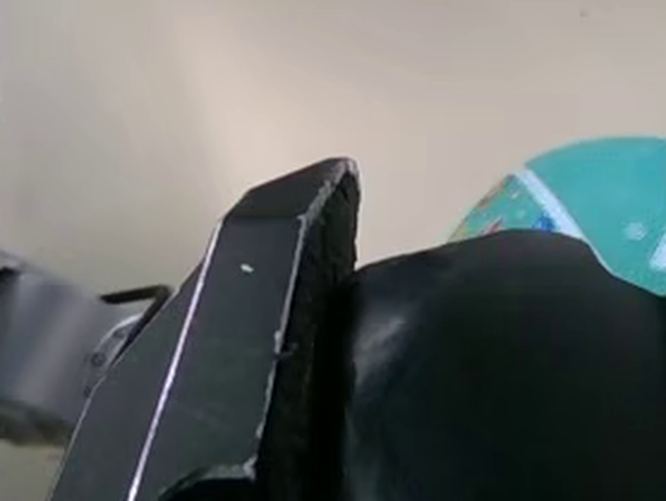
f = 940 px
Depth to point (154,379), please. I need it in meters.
~0.068 meters

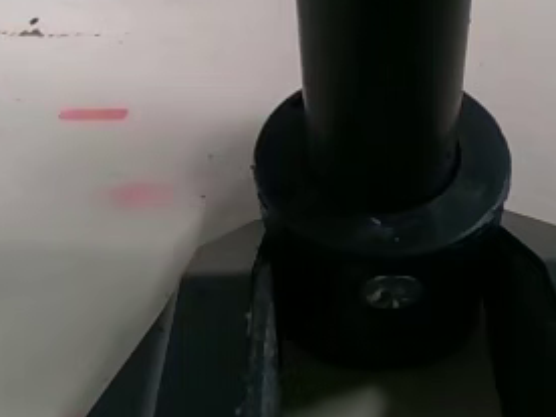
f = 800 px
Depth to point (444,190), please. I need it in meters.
~0.084 meters

